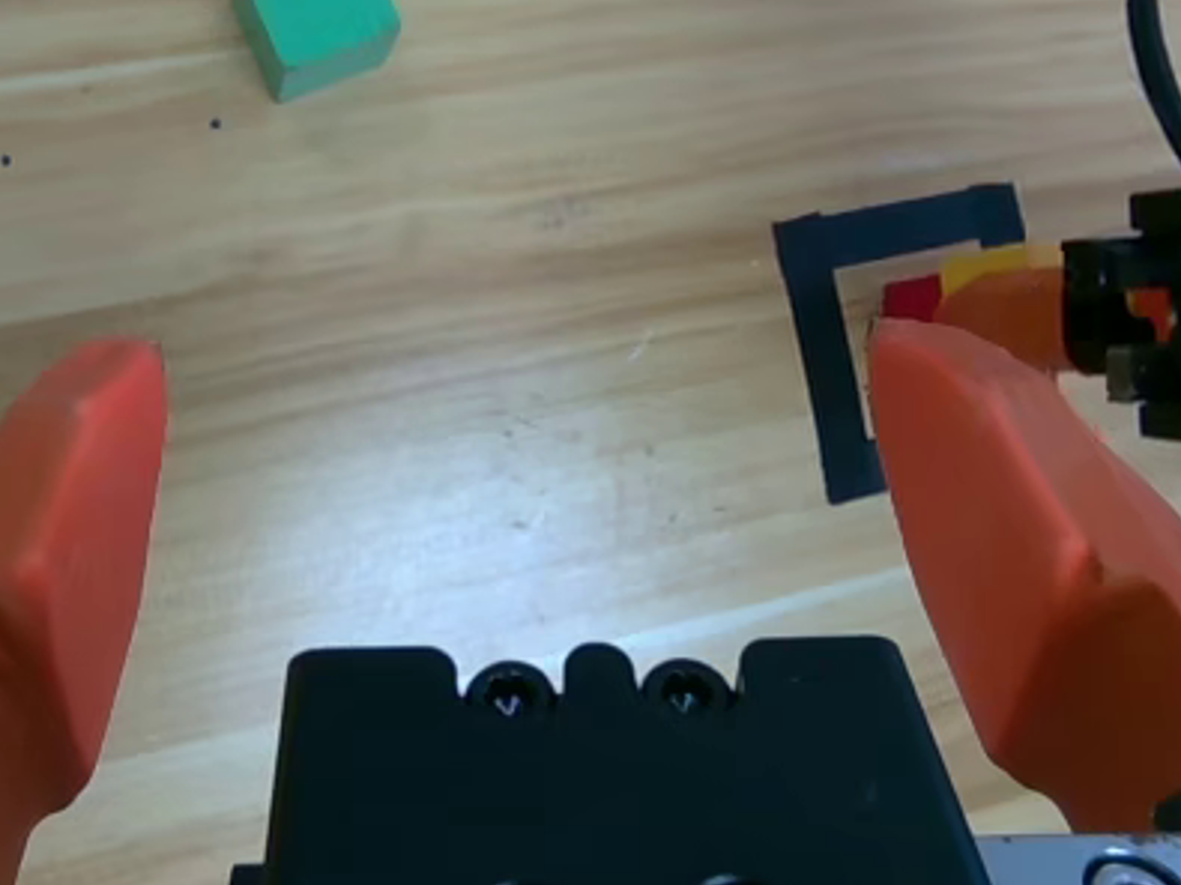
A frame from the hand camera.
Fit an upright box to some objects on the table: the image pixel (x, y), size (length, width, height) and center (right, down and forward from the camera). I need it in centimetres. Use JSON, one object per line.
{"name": "red block", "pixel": [916, 300], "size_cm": [1.4, 1.0, 2.0], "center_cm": [11.3, -5.2, 43.5]}

